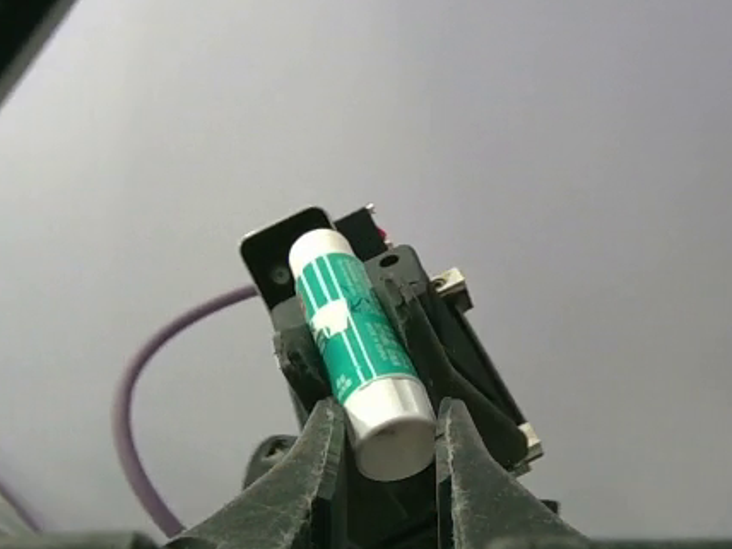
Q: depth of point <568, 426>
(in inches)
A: 26.6
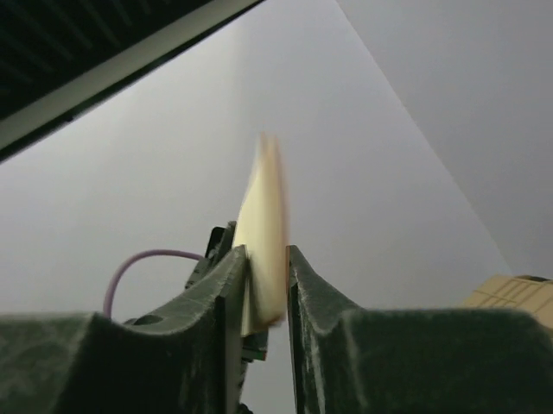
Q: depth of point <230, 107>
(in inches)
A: 29.2
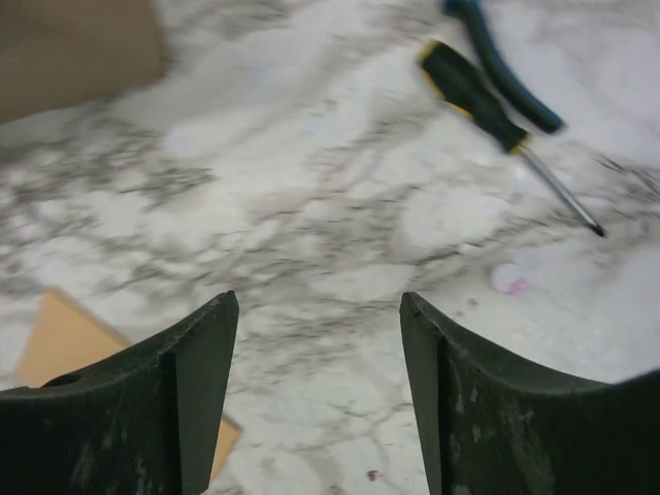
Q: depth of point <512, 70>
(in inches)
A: 9.2
